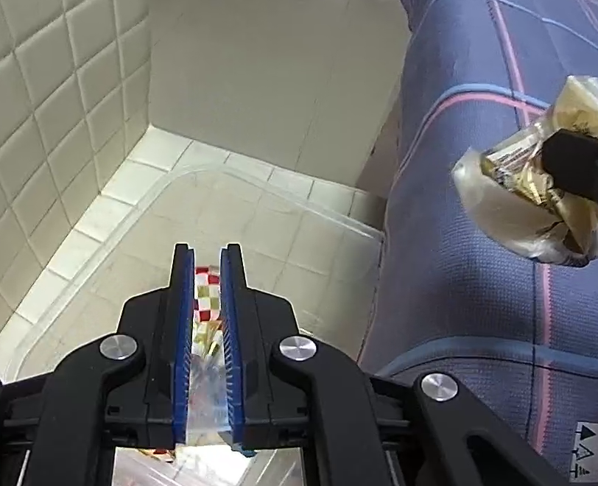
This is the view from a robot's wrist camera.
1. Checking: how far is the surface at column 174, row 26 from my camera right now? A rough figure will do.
144 cm
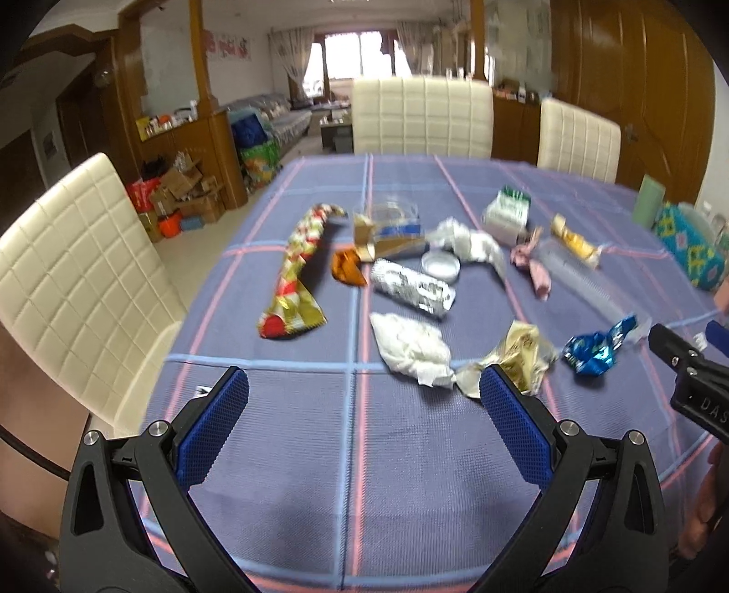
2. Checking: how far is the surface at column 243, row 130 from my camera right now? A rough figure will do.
215 cm
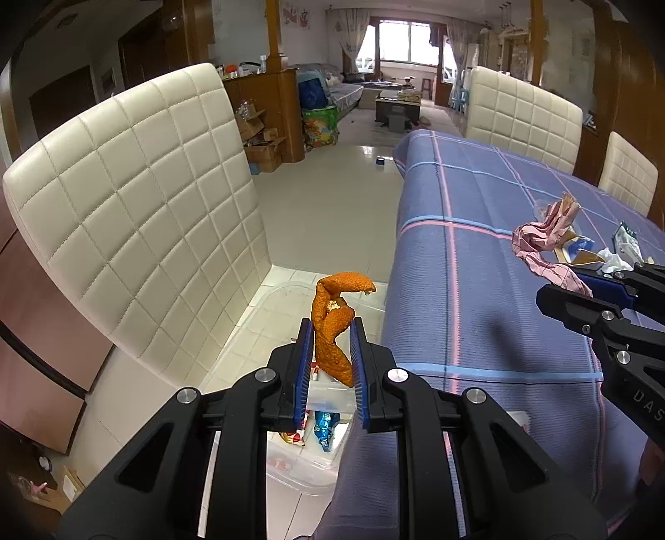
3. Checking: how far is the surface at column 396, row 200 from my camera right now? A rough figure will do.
169 cm
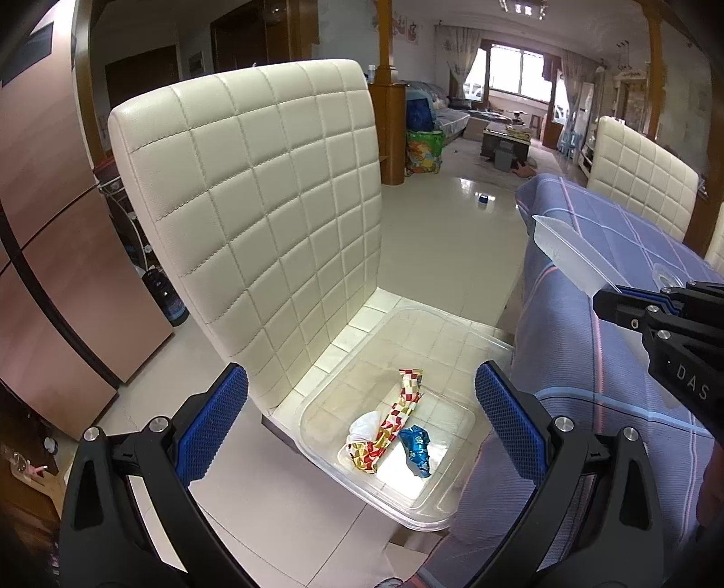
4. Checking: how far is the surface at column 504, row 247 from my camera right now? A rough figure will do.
158 cm
